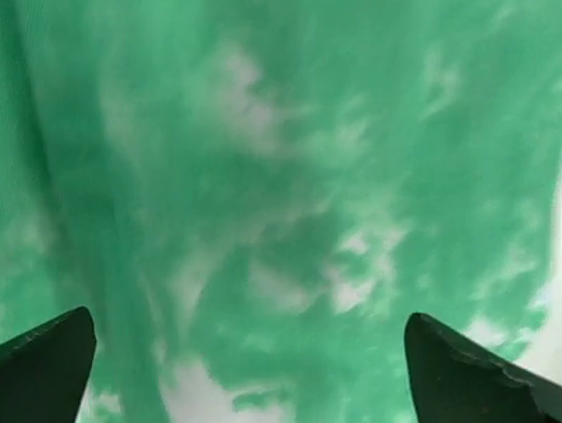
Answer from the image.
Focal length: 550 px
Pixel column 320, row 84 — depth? about 18.9cm
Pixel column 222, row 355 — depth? about 21.4cm
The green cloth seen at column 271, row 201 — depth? about 19.8cm
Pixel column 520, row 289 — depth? about 25.0cm
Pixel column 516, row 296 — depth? about 25.1cm
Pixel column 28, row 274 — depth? about 18.0cm
